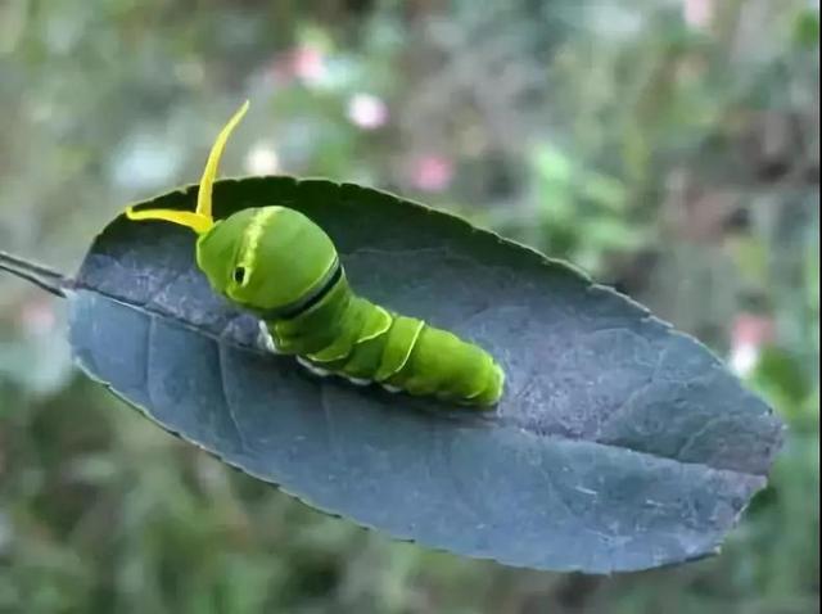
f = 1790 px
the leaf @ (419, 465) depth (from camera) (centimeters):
19.0
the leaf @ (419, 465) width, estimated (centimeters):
3.4
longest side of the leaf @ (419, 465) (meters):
0.077
